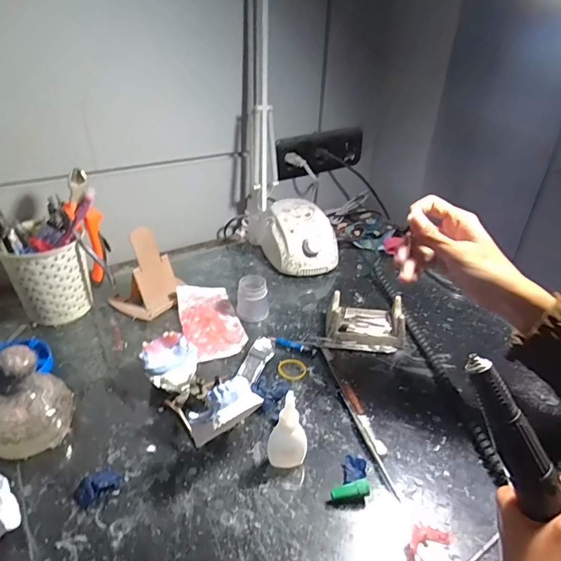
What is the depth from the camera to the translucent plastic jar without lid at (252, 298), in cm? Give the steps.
Edges: (252, 274), (252, 323)
True size across the view ≈ 6.7 cm
Size in the image = 323 - 274 = 49 px
Focal length ≈ 420 px
Depth = focal length × true size / size in the image = 420 × 6.7 / 49 = 57.4 cm
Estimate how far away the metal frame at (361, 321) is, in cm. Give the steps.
Edges: (318, 338), (405, 338)
True size across the view ≈ 11.6 cm
Size in the image = 405 - 318 = 87 px
Depth = focal length × true size / size in the image = 420 × 11.6 / 87 = 56.0 cm
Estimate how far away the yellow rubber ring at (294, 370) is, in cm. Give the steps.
Edges: (277, 370), (308, 370)
True size across the view ≈ 3.7 cm
Size in the image = 308 - 277 = 31 px
Depth = focal length × true size / size in the image = 420 × 3.7 / 31 = 50.1 cm
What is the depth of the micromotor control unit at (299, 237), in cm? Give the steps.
Edges: (260, 242), (337, 242)
True size across the view ≈ 13.0 cm
Size in the image = 337 - 260 = 77 px
Depth = focal length × true size / size in the image = 420 × 13.0 / 77 = 70.9 cm
